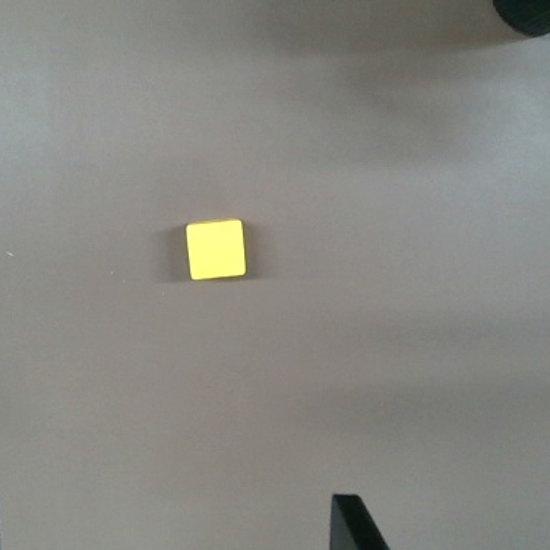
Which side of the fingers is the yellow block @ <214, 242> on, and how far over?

Estimate: 2.1 centimeters right.

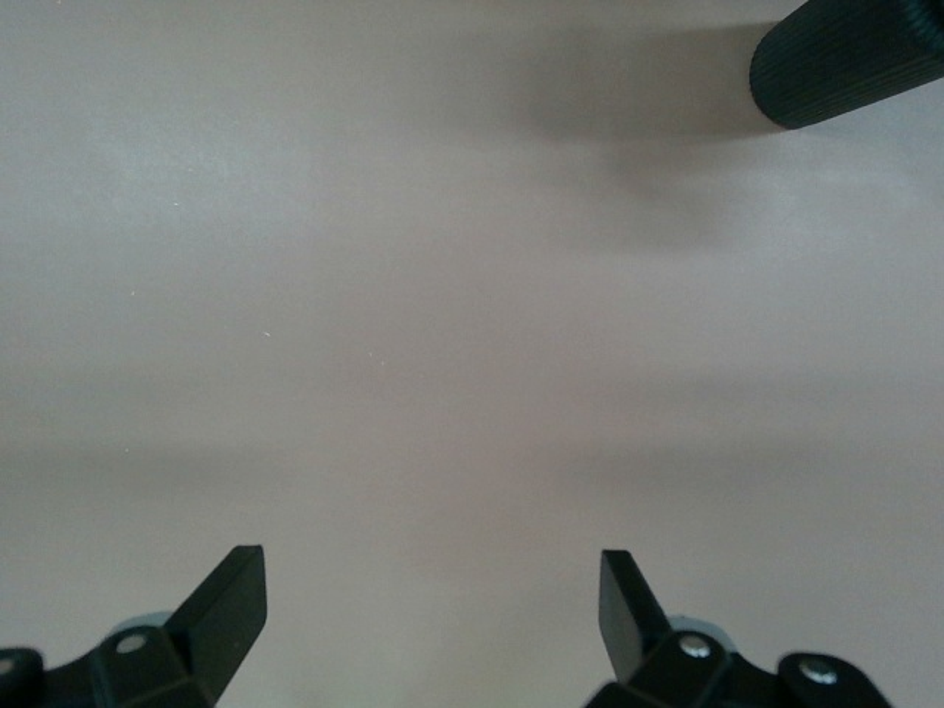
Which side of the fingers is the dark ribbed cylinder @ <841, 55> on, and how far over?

Estimate: 26.8 centimeters right.

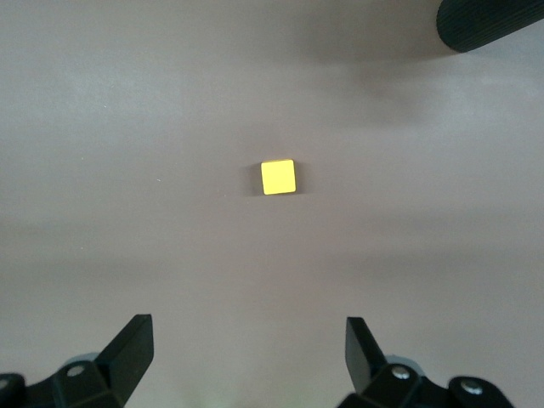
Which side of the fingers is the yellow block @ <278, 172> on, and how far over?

Estimate: 2.1 centimeters right.

